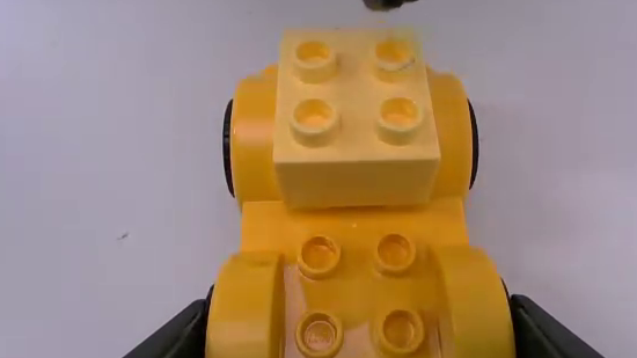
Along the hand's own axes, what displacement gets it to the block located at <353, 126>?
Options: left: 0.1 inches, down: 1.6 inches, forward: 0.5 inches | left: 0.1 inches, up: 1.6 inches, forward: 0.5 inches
left: 0.1 inches, up: 1.6 inches, forward: 0.5 inches
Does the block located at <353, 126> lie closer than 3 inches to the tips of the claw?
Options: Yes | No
Yes
